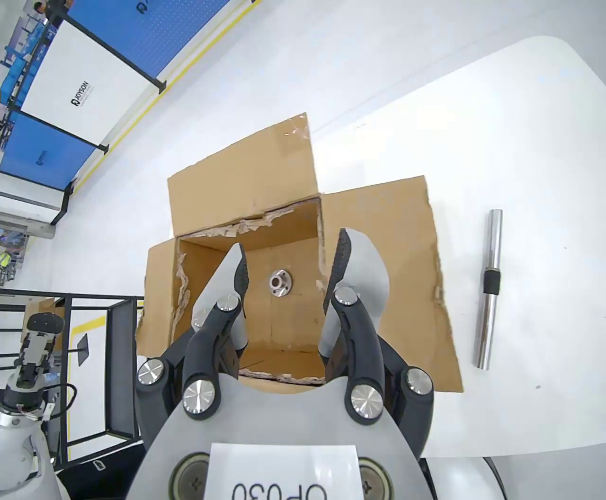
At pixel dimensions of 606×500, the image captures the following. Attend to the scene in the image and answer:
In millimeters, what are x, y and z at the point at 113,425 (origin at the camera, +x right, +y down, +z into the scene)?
(-972, 1034, 1175)

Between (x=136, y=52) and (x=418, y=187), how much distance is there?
3.237 meters

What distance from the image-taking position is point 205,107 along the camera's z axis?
2053 millimetres

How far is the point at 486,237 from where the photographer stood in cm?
32.2

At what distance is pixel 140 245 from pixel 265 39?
2108mm

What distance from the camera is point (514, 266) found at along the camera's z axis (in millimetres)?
297

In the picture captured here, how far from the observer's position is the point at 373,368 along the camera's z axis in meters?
0.064

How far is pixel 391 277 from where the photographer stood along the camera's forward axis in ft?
0.777

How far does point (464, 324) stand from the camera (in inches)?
12.41

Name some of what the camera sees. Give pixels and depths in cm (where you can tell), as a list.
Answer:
- box (379, 246)
- flange (279, 281): 47.6 cm
- black band (489, 288)

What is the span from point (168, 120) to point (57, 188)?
270.8 centimetres

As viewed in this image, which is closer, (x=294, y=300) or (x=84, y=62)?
(x=294, y=300)

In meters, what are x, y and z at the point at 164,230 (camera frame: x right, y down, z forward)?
(-1.081, -0.078, 1.963)

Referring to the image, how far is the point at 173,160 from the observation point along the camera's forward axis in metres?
2.132

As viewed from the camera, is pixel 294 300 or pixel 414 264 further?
pixel 294 300

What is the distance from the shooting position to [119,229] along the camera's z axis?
7.827ft

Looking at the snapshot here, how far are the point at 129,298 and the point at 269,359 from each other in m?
1.329

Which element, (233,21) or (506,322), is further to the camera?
(233,21)
